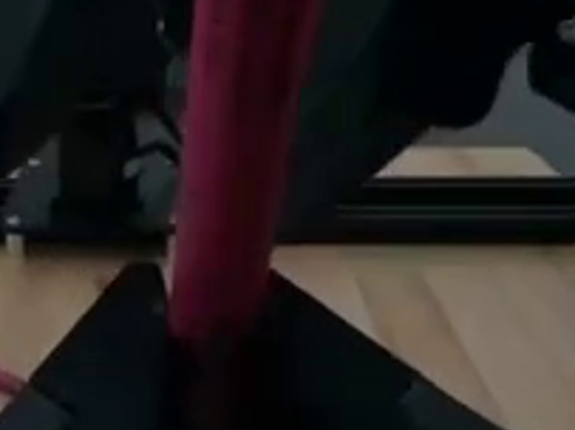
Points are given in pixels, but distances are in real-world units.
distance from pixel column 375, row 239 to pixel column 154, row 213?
151 mm
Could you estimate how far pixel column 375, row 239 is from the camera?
645 mm
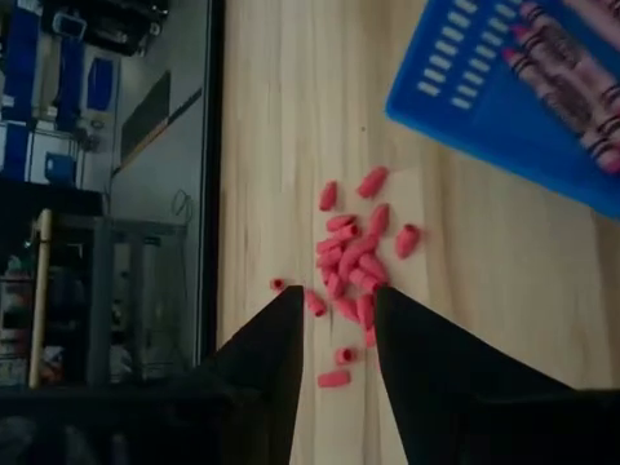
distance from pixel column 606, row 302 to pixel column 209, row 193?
416 mm
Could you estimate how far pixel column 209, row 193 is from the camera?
504 mm
